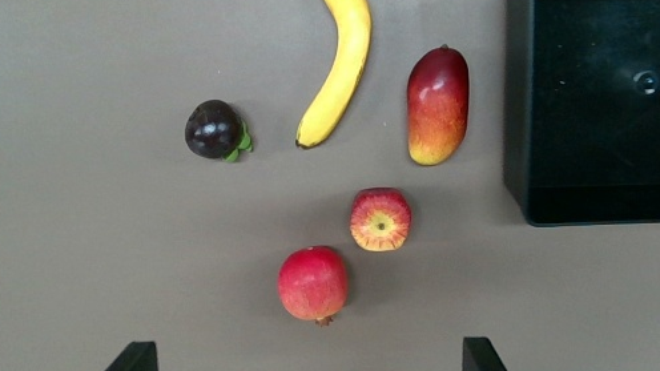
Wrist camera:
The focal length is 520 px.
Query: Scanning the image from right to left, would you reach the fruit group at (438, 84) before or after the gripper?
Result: before
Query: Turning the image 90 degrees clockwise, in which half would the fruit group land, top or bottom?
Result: bottom
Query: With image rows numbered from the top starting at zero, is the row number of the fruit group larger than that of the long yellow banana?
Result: yes
